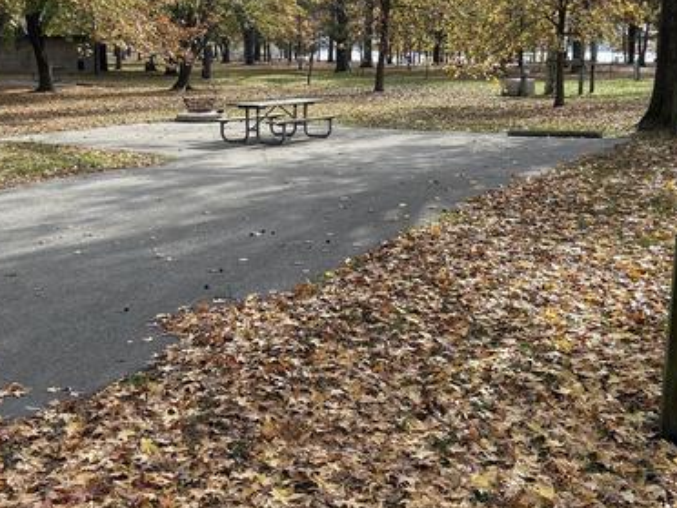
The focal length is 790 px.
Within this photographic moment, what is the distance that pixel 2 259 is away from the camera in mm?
7335

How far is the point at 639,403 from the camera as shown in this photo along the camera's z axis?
4.82 m

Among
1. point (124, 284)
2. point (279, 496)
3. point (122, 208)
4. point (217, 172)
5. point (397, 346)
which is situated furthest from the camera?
point (217, 172)

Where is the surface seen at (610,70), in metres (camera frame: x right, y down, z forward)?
(17.39, -11.84, 50.59)

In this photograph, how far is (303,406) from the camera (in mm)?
4676

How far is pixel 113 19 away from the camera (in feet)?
74.4

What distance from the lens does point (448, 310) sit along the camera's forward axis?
6.29 m

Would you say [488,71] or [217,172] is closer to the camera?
[217,172]

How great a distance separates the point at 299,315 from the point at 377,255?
1.77m

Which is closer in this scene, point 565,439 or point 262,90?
point 565,439

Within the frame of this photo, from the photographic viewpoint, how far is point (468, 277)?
708cm

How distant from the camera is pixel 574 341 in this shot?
18.8ft

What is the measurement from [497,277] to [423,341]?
1676 millimetres

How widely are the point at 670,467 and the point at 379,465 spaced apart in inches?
57.3

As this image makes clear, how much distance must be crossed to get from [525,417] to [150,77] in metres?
41.2

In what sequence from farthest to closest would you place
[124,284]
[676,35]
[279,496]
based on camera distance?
[676,35] → [124,284] → [279,496]

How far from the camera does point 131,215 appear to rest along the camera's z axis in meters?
9.26

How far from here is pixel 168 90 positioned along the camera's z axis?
3230 centimetres

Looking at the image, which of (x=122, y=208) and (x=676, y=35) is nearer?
(x=122, y=208)

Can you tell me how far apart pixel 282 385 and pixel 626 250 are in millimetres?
4411

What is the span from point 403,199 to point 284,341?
5.01 meters

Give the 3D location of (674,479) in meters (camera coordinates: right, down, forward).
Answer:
(1.62, 1.08, 4.05)

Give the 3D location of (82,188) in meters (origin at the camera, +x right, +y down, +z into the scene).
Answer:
(-3.63, -0.93, 10.91)
